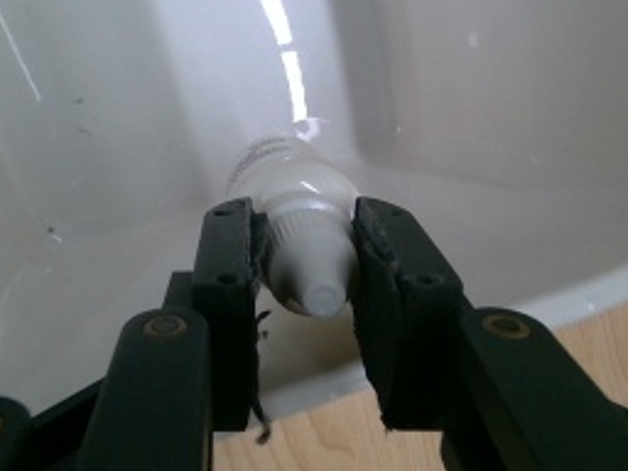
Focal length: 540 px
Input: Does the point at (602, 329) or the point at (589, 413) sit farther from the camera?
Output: The point at (602, 329).
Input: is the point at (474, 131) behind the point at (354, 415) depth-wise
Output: No.
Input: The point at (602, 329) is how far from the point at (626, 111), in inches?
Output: 7.4 inches.
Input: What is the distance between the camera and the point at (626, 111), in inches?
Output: 5.0 inches.
